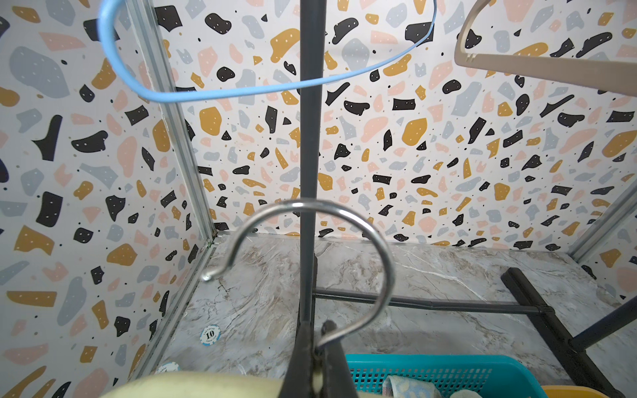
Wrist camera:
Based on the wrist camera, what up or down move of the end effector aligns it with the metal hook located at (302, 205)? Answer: 6.2 cm up
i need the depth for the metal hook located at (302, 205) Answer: 5.9 cm
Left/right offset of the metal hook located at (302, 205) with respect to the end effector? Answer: 0.4 cm left
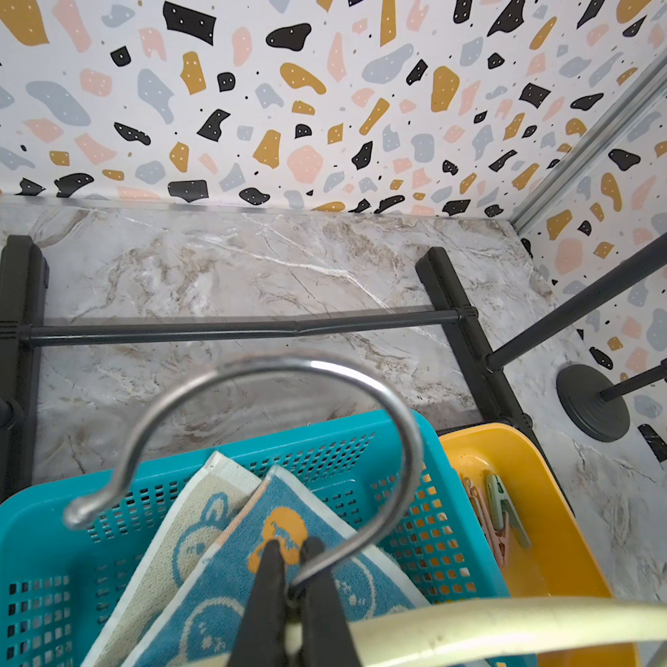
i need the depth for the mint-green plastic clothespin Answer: 44.2 cm
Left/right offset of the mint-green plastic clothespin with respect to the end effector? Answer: 25.0 cm right
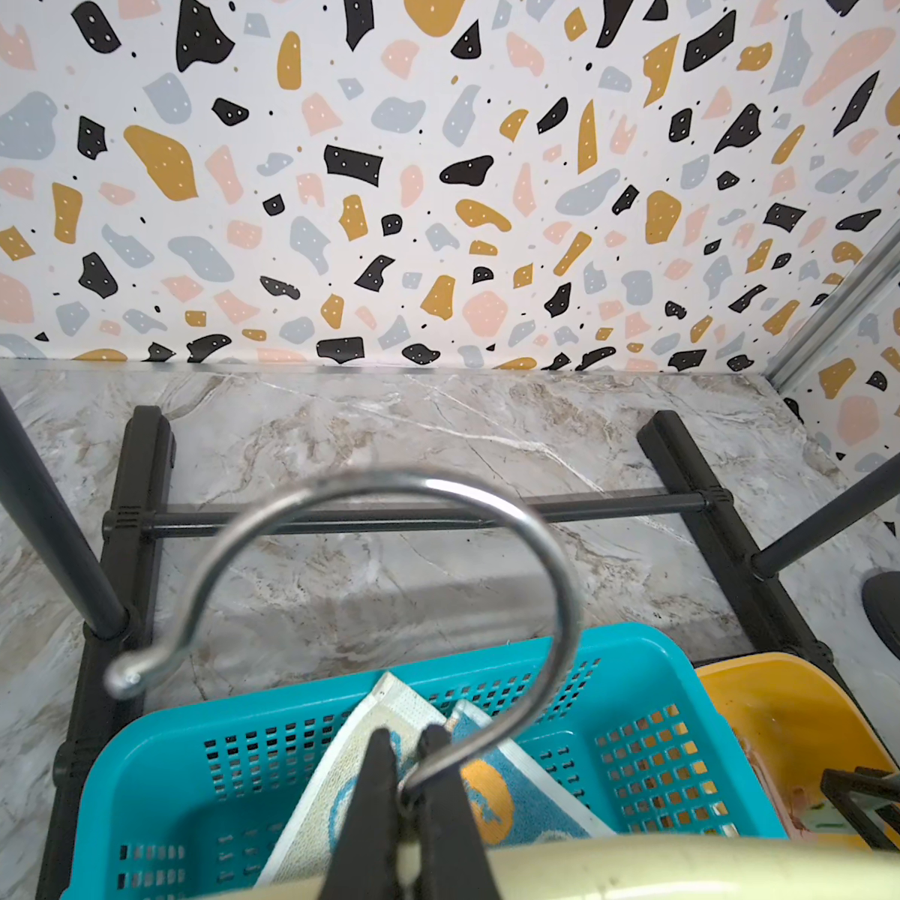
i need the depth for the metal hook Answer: 8.9 cm
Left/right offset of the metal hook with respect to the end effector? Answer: 1.8 cm right
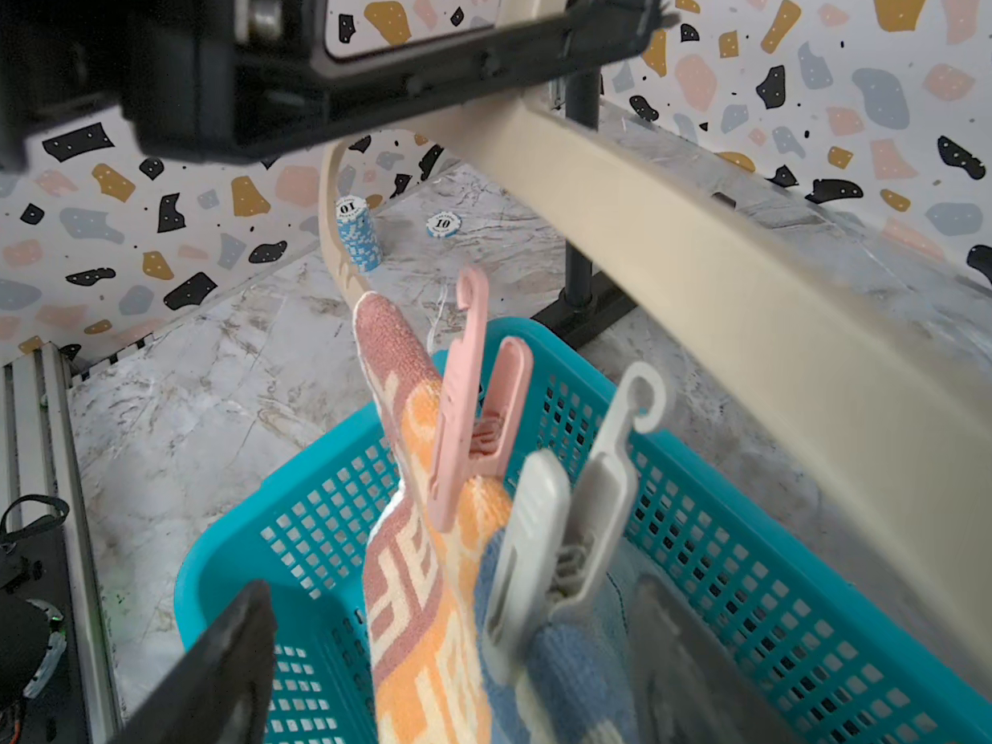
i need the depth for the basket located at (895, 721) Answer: 23.8 cm
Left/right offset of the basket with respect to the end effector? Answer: 19.4 cm right
